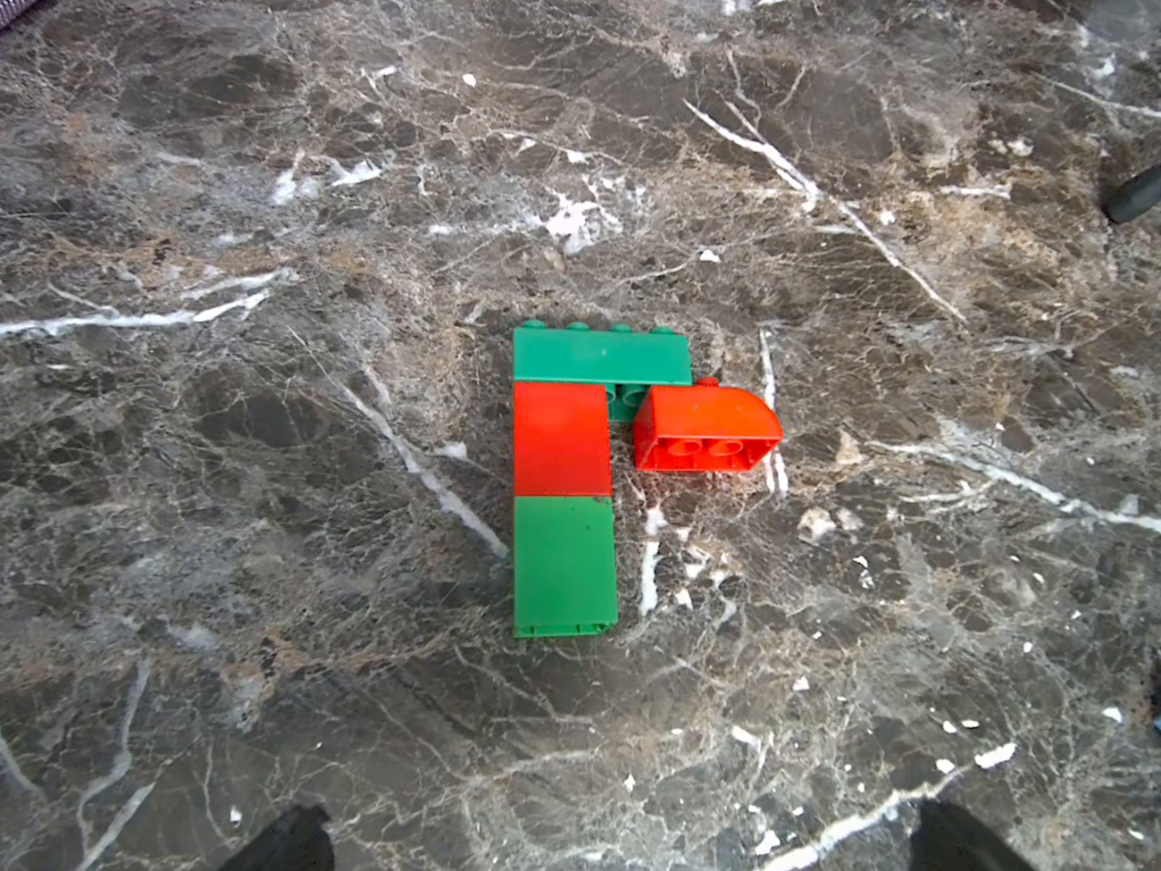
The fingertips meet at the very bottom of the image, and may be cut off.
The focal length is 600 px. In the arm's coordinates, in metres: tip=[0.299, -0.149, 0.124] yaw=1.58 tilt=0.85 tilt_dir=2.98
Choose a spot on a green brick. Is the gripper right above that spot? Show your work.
Green brick: pixel (564, 530)
Going straight down, the gripper lands at: (549, 780)
Offset right in the image ≈ 0.000 m
Offset up in the image ≈ 0.070 m
Image right, in the arm's axes = (cos(yaw), sin(yaw)) = (cos(1.58), sin(1.58)) = (-0.009, 1.000)
Image up, in the arm's axes = (-sin(yaw), cos(yaw)) = (-1.000, -0.009)
Move = offset right · image right + offset up · image up = 0.000 · (-0.009, 1.000) + 0.070 · (-1.000, -0.009) = (-0.070, -0.001) m
New position = tip + move = (0.299, -0.149) + (-0.070, -0.001) = (0.229, -0.150) m
Distance to move = √((-0.070)² + (-0.001)²) = 0.070 m
Lined up (within 0.02 m)? 0.070 ≥ 0.02, so no
